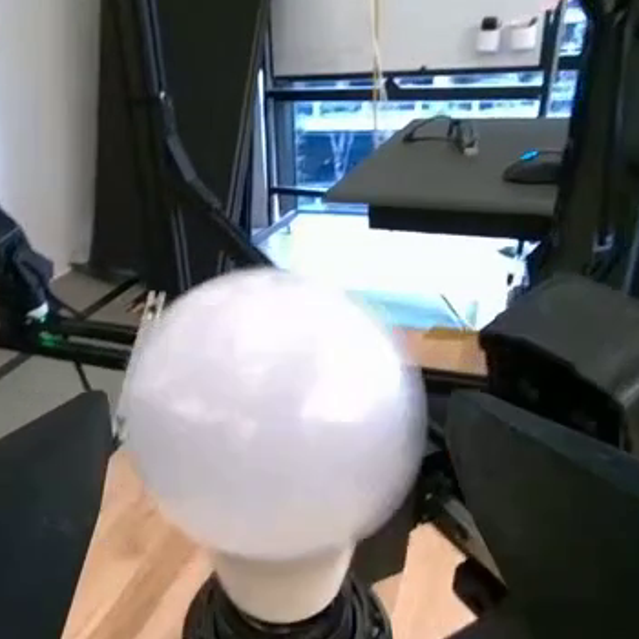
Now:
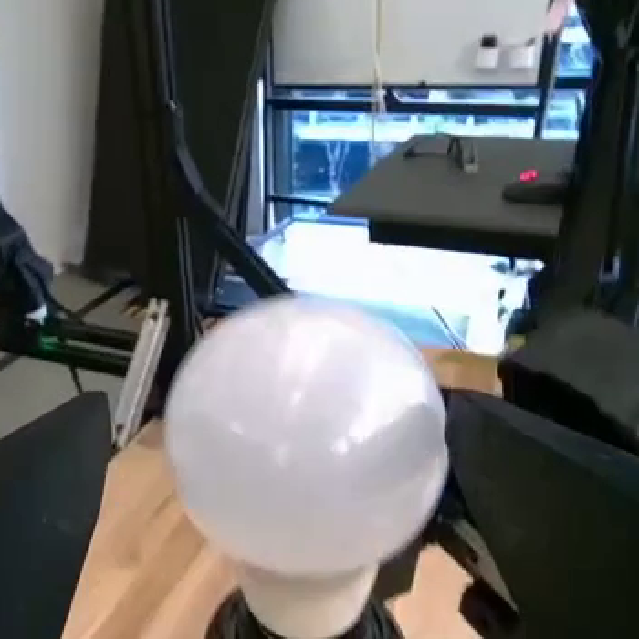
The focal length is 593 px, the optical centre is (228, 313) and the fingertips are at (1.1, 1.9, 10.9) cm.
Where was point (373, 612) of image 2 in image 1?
[353, 592]
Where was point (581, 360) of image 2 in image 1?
[562, 326]
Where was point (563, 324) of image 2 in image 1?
[546, 291]
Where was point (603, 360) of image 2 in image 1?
[584, 325]
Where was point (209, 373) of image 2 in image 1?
[165, 348]
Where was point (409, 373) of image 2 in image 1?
[378, 343]
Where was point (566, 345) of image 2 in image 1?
[547, 312]
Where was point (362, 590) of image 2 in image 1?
[338, 569]
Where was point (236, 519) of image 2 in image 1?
[201, 502]
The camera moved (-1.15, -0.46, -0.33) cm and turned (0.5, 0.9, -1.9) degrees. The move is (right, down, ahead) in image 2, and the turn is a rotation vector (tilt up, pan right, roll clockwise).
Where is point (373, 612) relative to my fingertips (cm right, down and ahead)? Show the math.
Same point in image 1: (353, 592)
Lens distortion: small
With the camera's turn undone = (353, 592) rotated by (-0.5, -0.9, 1.9) degrees = (334, 601)
Shift in x = 334 − 373 = -39 px
Pixels from centre = 334 − 228 = 106 px
Depth = (focal length × move right − pixels from centre × move ahead) ÷ shift = (593 × (-1.15) − 106 × (-0.33)) ÷ (-39) = (-681.95 − (-34.98)) ÷ (-39) = -646.97 ÷ (-39) = 16.6 cm
Right of the camera = (x − centre x) × depth ÷ focal length = (373 − 228) × 16.6 ÷ 593 = 4.1 cm
Down from the camera = (y − centre y) × depth ÷ focal length = (612 − 313) × 16.6 ÷ 593 = 8.4 cm
From the fingertips = (right, down, depth) − fingertips = (4.1, 8.4, 16.6) − (1.1, 1.9, 10.9) = (3.0, 6.5, 5.7) cm
Between the fingers? no
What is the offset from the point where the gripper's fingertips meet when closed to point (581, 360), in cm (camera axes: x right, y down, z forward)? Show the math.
Same point in image 1: (562, 326)
Lens distortion: small
With the camera's turn undone = (562, 326) rotated by (-0.5, -0.9, 1.9) degrees = (549, 342)
Shift in x = 549 − 581 = -32 px
Pixels from centre = 549 − 228 = 321 px
Depth = (focal length × move right − pixels from centre × move ahead) ÷ shift = (593 × (-1.15) − 321 × (-0.33)) ÷ (-32) = (-681.95 − (-105.93)) ÷ (-32) = -576.02 ÷ (-32) = 18.0 cm
Right of the camera = (x − centre x) × depth ÷ focal length = (581 − 228) × 18.0 ÷ 593 = 10.7 cm
Down from the camera = (y − centre y) × depth ÷ focal length = (360 − 313) × 18.0 ÷ 593 = 1.4 cm
From the fingertips = (right, down, depth) − fingertips = (10.7, 1.4, 18.0) − (1.1, 1.9, 10.9) = (9.6, -0.5, 7.1) cm
Between the fingers? no
